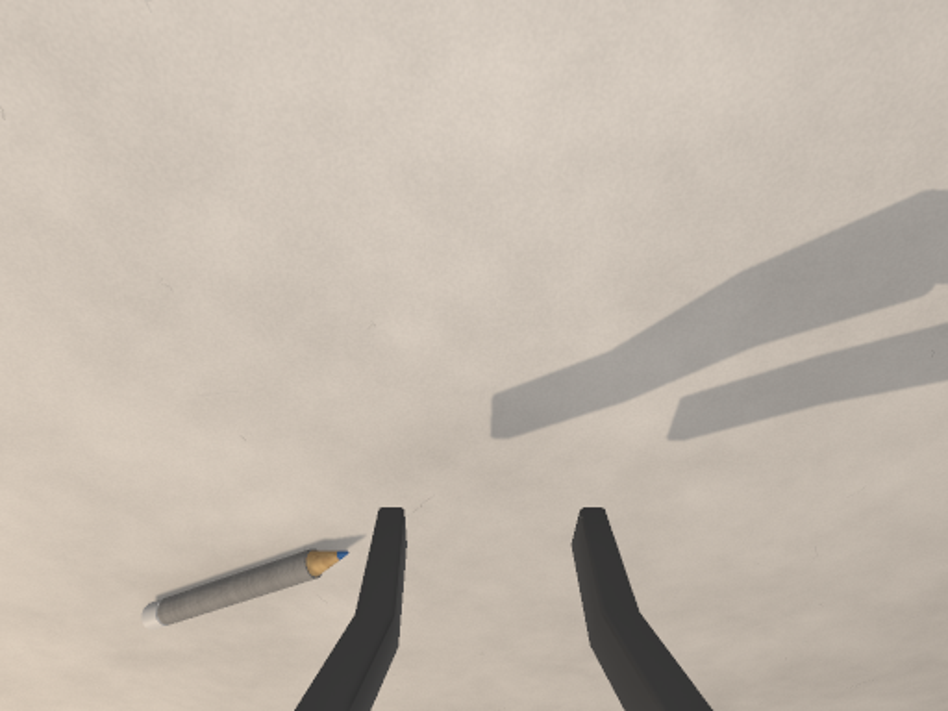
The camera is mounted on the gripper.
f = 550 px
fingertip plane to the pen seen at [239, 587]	1.9 centimetres
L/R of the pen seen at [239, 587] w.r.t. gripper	left
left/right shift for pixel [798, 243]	6.6 centimetres right
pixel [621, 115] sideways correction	2.3 centimetres right
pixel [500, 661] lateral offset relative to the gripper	0.8 centimetres right
